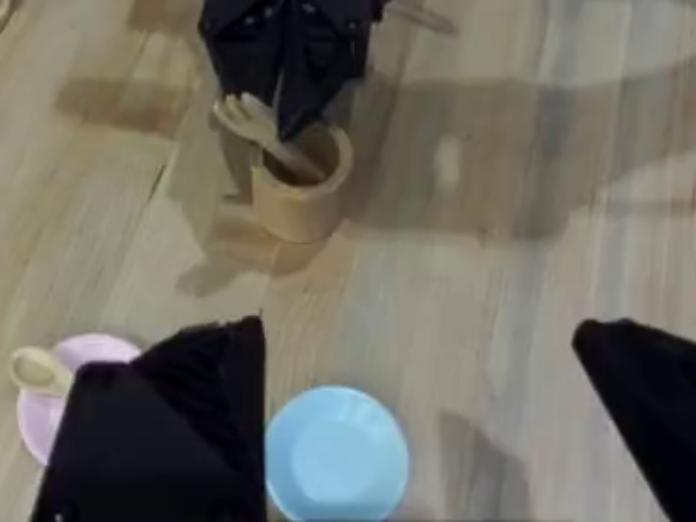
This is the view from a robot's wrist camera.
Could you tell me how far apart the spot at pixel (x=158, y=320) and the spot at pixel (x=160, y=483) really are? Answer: 0.298 metres
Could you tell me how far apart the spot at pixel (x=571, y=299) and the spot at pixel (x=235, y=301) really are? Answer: 0.201 metres
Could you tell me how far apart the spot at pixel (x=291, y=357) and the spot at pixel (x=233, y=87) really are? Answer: 0.154 metres
